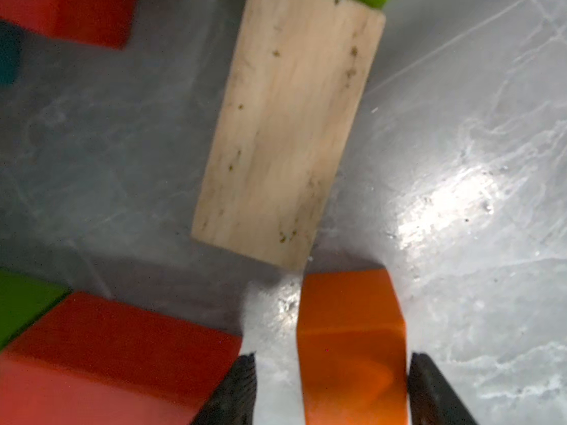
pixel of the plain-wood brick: (x=288, y=119)
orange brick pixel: (x=353, y=374)
